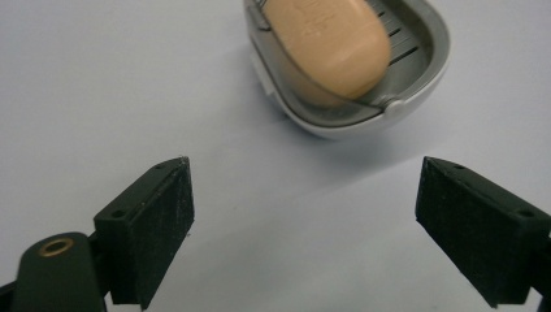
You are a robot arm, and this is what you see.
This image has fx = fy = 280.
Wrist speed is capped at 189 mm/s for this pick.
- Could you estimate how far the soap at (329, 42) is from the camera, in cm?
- Estimated at 14.6 centimeters.
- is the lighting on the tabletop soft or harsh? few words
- soft, slightly dim
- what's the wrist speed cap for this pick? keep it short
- 189 mm/s
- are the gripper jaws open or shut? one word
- open
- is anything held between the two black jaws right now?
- no, nothing there
